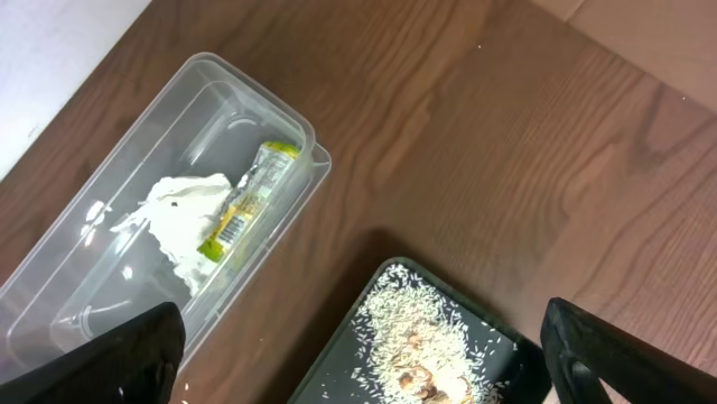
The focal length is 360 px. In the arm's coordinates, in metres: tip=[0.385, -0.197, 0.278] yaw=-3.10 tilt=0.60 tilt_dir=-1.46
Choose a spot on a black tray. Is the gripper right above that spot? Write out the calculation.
Black tray: at (513, 365)
Where the gripper would land: (368, 280)
Gap right in the image ≈ 0.146 m
Gap up in the image ≈ -0.082 m
Image right, in the arm's axes = (cos(yaw), sin(yaw)) = (cos(-3.10), sin(-3.10)) = (-0.999, -0.042)
Image up, in the arm's axes = (-sin(yaw), cos(yaw)) = (0.042, -0.999)
Move = gap right × image right + gap up × image up = 0.146 × (-0.999, -0.042) + (-0.082) × (0.042, -0.999) = (-0.149, 0.076) m
Target = tip + move = (0.385, -0.197) + (-0.149, 0.076) = (0.236, -0.121) m
Distance to move = √((-0.149)² + 0.076²) = 0.167 m
Lined up (within 0.02 m)? 0.167 ≥ 0.02, so no
